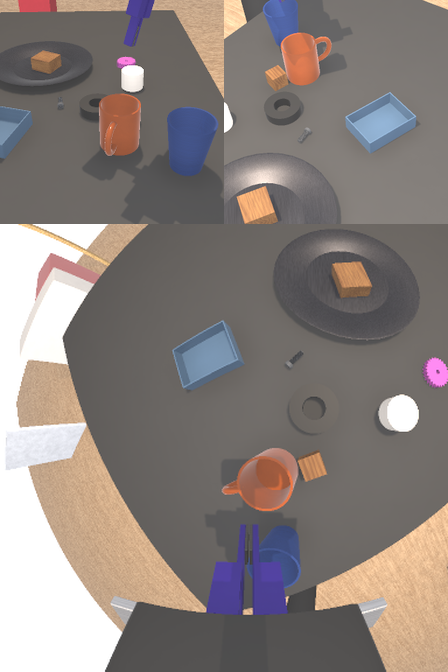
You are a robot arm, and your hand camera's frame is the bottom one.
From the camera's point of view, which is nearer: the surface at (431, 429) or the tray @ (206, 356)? Looks like the surface at (431, 429).
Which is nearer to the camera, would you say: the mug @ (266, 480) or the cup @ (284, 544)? Closer: the cup
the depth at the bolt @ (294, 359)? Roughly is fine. Looks like 27 cm.
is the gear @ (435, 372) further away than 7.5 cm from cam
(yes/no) yes
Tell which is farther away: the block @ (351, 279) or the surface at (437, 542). The surface at (437, 542) is the farther one.
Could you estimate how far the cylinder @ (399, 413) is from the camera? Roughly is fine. Roughly 20 cm.
